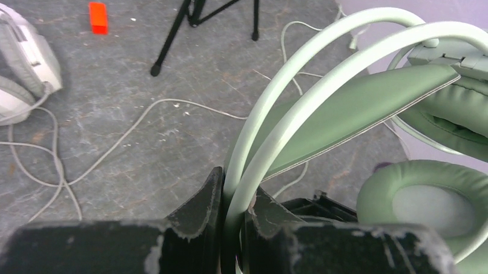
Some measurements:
> Pulled directly away from the camera, would the pale mint-green over-ear headset located at (260, 159) lead the way ahead of the white-grey headphones located at (3, 100)?
Options: no | yes
no
> Which half, bottom or top, does the ear cushion located at (3, 36) occupy after the frame is given a three-quarter turn clockwise?
Options: bottom | top
bottom
> Moving at the same steady speed straight from the camera, which could the gripper reach last, the white-grey headphones located at (3, 100) or the pale mint-green over-ear headset located at (260, 159)?
Options: the pale mint-green over-ear headset | the white-grey headphones
the white-grey headphones
> Is the white-grey headphones located at (3, 100) in the direction the gripper goes when it moves left in the camera image?
Options: no | yes
yes
> Listing them right to left as the camera sees them, which should I name first, the pale mint-green over-ear headset located at (260, 159) or the white-grey headphones located at (3, 100)?
Options: the white-grey headphones | the pale mint-green over-ear headset
the pale mint-green over-ear headset
> Would the horizontal pixel coordinate of the centre be larger than that of the ear cushion located at (3, 36)?
Options: yes | no
yes
